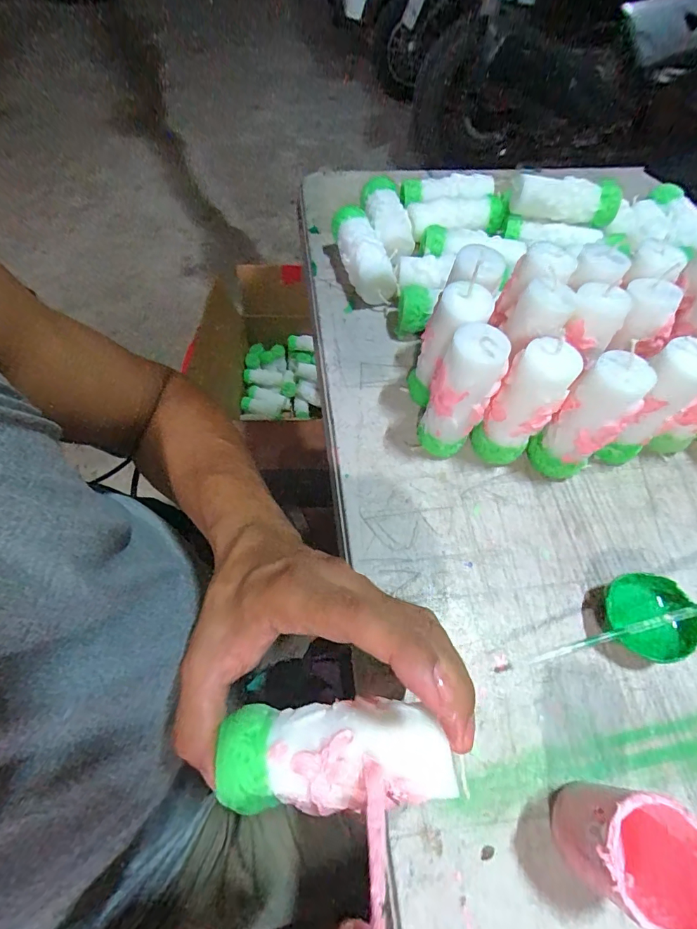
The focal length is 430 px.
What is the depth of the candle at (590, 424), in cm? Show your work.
Endpoints: (638, 356), (545, 477)
Real span ≈ 11.0 cm
Span in the image = √((638 − 545)² + (477 − 356)²) = 153 px
Depth = focal length × real span ÷ span in the image = 430 × 11.0 ÷ 153 = 30.9 cm
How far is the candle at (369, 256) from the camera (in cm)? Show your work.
Endpoints: (345, 207), (383, 305)
Real span ≈ 10.7 cm
Span in the image = √((383 − 345)² + (305 − 207)²) = 105 px
Depth = focal length × real span ÷ span in the image = 430 × 10.7 ÷ 105 = 43.8 cm
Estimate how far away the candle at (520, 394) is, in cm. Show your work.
Endpoints: (563, 340), (490, 465)
Real span ≈ 10.5 cm
Span in the image = √((563 − 490)² + (465 − 340)²) = 145 px
Depth = focal length × real span ÷ span in the image = 430 × 10.5 ÷ 145 = 31.1 cm
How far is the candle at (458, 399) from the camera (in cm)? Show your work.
Endpoints: (495, 327), (425, 452)
Real span ≈ 10.4 cm
Span in the image = √((495 − 425)² + (452 − 327)²) = 143 px
Depth = focal length × real span ÷ span in the image = 430 × 10.4 ÷ 143 = 31.3 cm
